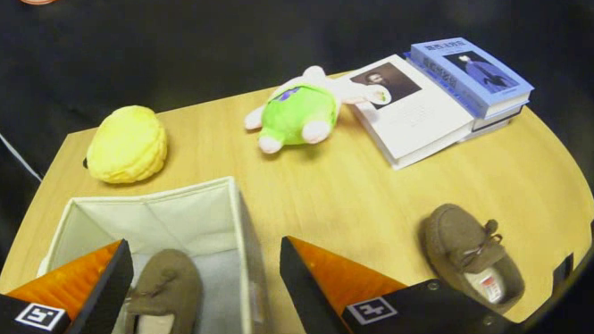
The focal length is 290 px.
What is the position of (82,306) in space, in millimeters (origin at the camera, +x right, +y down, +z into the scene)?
(-67, 62, 72)

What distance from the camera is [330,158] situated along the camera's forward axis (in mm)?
498

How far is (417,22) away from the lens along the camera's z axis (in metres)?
0.71

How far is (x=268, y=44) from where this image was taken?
66.0 centimetres

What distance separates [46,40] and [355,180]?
80.8cm

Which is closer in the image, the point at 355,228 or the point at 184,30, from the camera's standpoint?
the point at 355,228

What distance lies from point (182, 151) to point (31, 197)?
0.75 m

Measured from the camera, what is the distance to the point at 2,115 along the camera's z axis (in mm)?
564

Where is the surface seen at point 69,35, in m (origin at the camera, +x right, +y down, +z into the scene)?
(-0.543, -0.367, 0.486)

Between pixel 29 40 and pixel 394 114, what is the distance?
89.8cm

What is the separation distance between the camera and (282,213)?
1.400 feet

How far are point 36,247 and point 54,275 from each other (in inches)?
18.68

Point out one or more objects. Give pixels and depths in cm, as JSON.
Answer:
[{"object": "open beige fabric storage box", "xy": [162, 207], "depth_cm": 27.5}, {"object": "wooden table", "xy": [339, 193], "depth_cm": 44.7}, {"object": "yellow plush ball", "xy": [128, 146], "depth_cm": 42.4}]

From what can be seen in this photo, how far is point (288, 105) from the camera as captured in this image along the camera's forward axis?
1.470 feet

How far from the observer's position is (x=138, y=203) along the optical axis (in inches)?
10.42

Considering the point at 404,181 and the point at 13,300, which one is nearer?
the point at 13,300

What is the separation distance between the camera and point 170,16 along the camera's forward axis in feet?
1.77

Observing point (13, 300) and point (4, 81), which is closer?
point (13, 300)
